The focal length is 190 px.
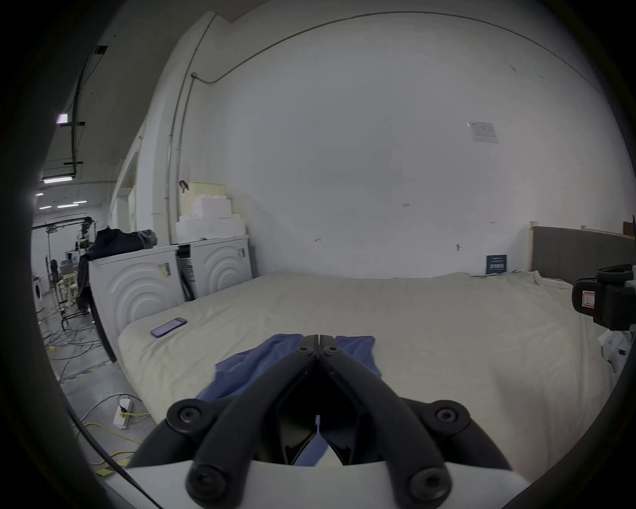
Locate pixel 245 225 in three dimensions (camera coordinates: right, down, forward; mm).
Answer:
(-683, -281, 1661)

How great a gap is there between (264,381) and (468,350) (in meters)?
0.55

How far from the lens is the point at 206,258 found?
1114 mm

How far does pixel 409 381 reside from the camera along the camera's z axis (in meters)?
0.32

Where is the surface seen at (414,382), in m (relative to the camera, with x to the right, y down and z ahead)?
(0.208, 0.277, 0.310)

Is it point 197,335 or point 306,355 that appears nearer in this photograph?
point 306,355

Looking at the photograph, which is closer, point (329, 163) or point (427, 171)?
point (427, 171)

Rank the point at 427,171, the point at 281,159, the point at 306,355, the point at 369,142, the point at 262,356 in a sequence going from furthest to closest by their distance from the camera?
the point at 281,159 → the point at 369,142 → the point at 427,171 → the point at 262,356 → the point at 306,355

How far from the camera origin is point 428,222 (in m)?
1.06

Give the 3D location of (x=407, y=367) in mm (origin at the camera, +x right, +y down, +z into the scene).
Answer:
(213, 266, 364)

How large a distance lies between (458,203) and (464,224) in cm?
13.9

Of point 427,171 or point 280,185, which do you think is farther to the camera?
point 280,185

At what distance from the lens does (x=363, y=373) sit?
6.8 cm

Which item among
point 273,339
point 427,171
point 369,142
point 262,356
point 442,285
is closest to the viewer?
point 262,356

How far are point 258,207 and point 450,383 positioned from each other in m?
1.68

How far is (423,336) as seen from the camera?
470mm

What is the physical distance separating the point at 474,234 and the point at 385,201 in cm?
64.8

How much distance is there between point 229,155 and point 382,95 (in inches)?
60.56

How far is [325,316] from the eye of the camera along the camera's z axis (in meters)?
0.69

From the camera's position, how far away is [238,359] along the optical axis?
402 millimetres

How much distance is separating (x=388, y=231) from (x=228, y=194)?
5.085ft

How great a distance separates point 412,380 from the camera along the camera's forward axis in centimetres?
31.9

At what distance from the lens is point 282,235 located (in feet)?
4.95
